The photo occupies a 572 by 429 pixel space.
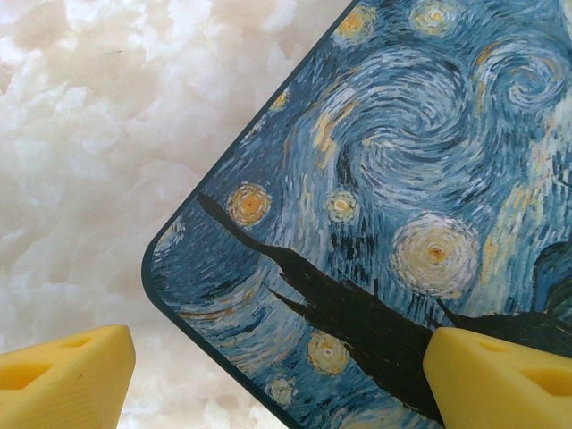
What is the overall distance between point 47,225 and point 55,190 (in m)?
0.020

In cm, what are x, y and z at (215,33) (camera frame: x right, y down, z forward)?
(-3.8, -11.0, 20.8)

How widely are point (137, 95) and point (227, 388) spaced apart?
0.169 m

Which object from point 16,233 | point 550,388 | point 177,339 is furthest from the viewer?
point 16,233

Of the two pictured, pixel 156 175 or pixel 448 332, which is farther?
pixel 156 175

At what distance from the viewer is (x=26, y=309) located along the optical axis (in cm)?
18.5

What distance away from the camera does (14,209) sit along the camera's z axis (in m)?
0.198

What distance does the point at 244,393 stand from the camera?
165 mm

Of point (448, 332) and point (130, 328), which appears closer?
point (448, 332)

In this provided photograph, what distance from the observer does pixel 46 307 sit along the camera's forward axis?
184mm

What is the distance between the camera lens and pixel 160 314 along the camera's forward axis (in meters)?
0.177

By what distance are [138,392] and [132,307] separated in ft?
0.134

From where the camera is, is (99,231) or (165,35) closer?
(99,231)

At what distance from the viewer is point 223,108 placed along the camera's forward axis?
0.197m

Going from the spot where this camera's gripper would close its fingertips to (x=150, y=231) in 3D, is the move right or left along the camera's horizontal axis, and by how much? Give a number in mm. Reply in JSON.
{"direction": "left", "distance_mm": 70}

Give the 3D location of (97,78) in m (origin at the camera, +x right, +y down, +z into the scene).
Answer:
(-0.110, -0.084, 0.211)

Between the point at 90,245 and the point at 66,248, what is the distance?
0.014 meters

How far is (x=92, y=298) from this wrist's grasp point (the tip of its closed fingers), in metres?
0.133

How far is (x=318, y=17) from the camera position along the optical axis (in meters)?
0.203

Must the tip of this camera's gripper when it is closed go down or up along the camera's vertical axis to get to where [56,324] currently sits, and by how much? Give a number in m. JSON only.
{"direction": "down", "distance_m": 0.022}

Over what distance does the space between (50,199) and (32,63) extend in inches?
3.67

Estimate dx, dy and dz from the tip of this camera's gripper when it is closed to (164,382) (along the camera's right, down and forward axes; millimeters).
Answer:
(-57, 46, 76)

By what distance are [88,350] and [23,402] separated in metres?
0.018

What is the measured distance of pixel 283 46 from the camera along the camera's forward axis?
0.660 ft

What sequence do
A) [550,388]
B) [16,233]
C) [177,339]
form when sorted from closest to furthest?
[550,388] → [177,339] → [16,233]

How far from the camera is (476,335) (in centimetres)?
8.6

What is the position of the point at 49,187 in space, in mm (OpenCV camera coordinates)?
(-132, -17, 199)
